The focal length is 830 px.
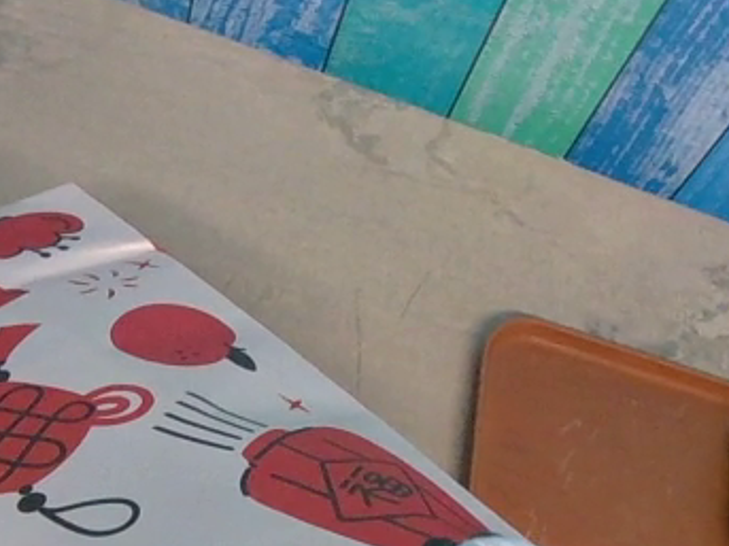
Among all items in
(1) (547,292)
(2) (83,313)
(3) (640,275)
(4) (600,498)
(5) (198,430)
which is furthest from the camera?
(3) (640,275)

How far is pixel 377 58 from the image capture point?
58.0 centimetres

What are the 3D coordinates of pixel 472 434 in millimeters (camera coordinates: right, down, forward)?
(57, 85, 430)

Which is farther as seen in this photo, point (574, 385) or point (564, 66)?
point (564, 66)

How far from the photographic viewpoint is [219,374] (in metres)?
0.295

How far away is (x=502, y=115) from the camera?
0.599 meters

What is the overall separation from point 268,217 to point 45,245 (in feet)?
0.472

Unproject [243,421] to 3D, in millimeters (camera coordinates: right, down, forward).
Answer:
(-38, 48, 271)

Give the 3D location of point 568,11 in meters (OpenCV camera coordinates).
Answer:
(0.133, -0.171, 0.534)

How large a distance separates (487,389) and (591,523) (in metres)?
0.088

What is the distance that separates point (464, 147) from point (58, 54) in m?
0.257

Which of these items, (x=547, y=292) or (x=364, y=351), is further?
(x=547, y=292)

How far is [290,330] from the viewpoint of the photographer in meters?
0.436

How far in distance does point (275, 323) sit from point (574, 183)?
26.0cm

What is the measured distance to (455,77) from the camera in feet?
1.911

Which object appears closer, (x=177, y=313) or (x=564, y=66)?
(x=177, y=313)

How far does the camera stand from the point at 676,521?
0.428 m

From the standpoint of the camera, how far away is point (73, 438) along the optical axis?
0.844ft

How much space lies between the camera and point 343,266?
1.553 ft

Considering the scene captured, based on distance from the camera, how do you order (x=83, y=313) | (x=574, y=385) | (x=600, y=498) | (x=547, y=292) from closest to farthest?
(x=83, y=313) < (x=600, y=498) < (x=574, y=385) < (x=547, y=292)

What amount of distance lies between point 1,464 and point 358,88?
0.382m

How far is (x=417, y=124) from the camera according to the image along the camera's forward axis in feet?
1.862

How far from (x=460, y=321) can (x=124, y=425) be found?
0.247 metres
